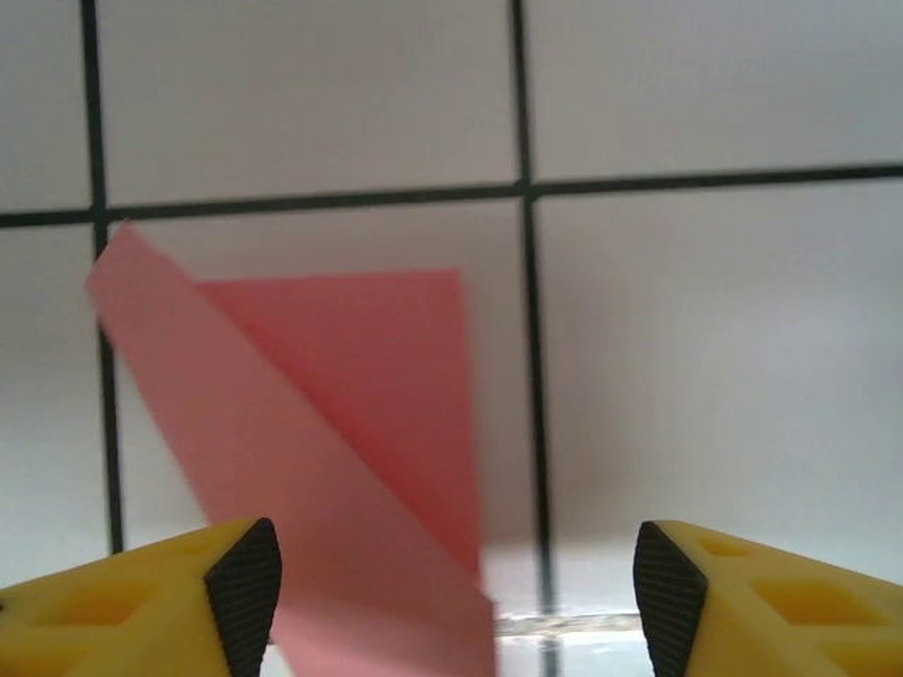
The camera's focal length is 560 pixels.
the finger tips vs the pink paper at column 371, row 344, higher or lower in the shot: lower
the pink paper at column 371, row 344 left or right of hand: left
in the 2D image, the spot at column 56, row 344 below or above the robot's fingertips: above
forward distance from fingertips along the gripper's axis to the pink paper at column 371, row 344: 46 mm
